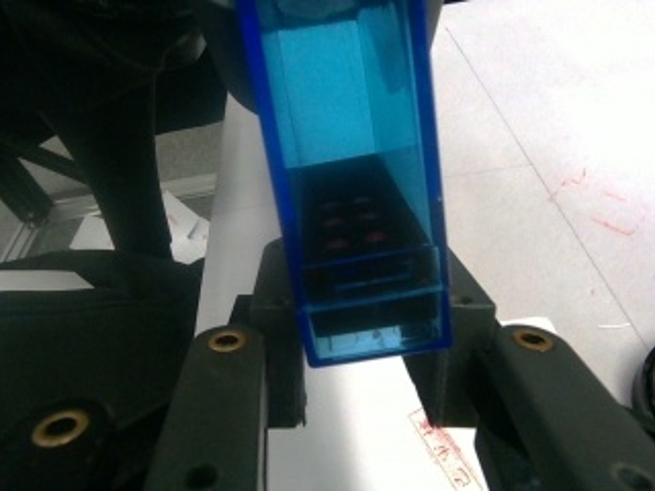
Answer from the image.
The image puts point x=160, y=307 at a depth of 0.293 m.
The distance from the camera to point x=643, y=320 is 0.196 m.
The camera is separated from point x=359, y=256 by 0.073 m.
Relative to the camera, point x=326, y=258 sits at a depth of 0.073 m.
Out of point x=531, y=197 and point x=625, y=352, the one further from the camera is point x=531, y=197.
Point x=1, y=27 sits 0.274 m from the camera.
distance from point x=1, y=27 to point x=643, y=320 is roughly 0.393 m
